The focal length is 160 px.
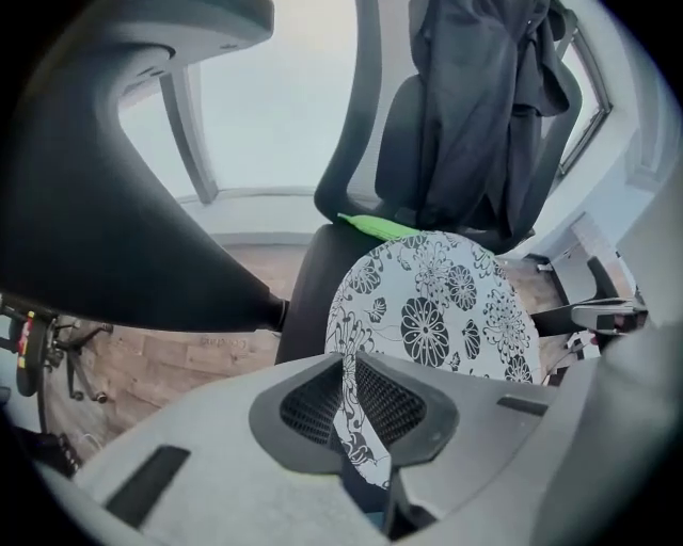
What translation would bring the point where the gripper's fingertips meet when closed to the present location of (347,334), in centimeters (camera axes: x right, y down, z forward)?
(-0.7, 1.5, 6.2)

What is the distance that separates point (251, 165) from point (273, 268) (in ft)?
1.907

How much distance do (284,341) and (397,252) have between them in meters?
0.205

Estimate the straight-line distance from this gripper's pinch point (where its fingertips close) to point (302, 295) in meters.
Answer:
0.120

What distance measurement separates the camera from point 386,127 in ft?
0.562

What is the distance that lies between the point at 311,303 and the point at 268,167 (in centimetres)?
88.2

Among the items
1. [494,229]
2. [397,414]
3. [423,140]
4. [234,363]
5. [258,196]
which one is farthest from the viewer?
[258,196]

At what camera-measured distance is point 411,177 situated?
0.720ft

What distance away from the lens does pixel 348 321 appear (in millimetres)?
180

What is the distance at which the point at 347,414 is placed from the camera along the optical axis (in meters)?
0.131

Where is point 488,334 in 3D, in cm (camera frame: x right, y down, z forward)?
(24.2, 10.5, 21.3)

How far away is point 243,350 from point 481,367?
742 mm

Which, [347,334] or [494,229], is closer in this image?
[347,334]

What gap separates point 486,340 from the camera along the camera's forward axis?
8.12 inches

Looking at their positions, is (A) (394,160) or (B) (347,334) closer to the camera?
(B) (347,334)

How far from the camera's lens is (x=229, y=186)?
2.542 feet

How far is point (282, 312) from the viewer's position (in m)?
0.205

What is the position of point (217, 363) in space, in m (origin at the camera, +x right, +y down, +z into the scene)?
(-0.527, 0.370, 0.506)

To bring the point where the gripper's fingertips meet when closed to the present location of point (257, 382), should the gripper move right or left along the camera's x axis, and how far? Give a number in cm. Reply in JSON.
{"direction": "left", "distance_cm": 5.2}

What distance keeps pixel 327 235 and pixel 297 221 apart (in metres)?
0.551

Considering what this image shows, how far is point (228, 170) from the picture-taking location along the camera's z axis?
688 mm

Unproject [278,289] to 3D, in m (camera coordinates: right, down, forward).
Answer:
(-0.289, 0.071, 0.654)

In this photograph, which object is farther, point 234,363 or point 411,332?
point 234,363

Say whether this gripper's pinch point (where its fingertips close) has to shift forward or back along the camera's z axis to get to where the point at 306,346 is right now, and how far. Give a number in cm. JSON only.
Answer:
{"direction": "forward", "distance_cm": 6.3}

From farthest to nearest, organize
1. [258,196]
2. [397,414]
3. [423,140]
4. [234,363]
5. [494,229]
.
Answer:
[258,196] → [234,363] → [494,229] → [423,140] → [397,414]

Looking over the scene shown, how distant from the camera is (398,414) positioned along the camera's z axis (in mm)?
63

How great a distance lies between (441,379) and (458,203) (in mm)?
286
